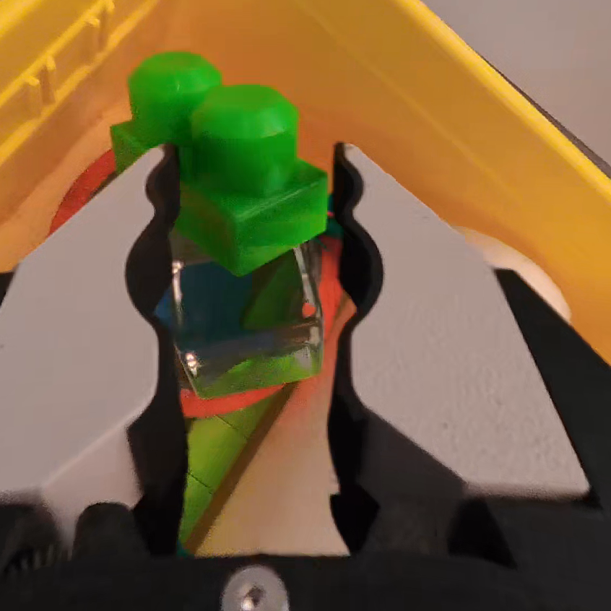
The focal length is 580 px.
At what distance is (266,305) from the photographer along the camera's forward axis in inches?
6.33

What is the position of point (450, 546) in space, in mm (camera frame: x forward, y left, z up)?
(75, -16, -26)

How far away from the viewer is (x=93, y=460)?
0.069 meters

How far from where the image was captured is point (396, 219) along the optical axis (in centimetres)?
10.6

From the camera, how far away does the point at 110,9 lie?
5.44 inches

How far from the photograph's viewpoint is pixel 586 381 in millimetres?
81

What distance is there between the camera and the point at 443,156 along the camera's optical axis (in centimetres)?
18.7

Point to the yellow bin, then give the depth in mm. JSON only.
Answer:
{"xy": [433, 45], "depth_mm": 153}

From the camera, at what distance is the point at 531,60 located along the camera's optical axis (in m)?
0.302

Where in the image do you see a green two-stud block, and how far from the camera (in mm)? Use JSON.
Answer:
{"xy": [249, 173], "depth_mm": 127}

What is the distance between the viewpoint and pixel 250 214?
0.129 meters
